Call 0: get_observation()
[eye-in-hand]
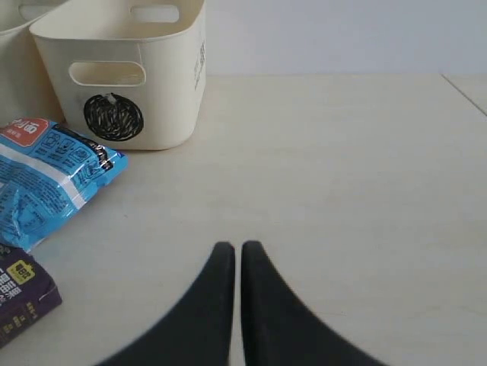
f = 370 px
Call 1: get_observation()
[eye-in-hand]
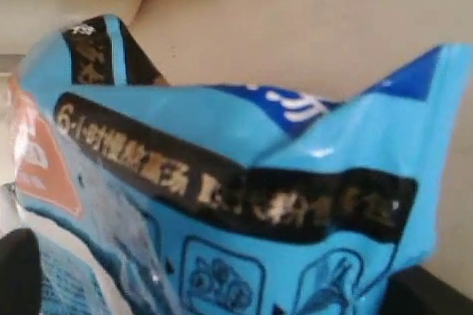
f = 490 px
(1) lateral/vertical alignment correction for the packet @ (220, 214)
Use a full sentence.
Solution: Lining up the fingers on the packet @ (220, 214) means moving them 0.4 centimeters to the right and 3.3 centimeters up.
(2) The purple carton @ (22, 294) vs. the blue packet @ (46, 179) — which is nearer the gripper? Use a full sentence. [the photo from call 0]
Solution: Between the purple carton @ (22, 294) and the blue packet @ (46, 179), the end effector is closest to the purple carton.
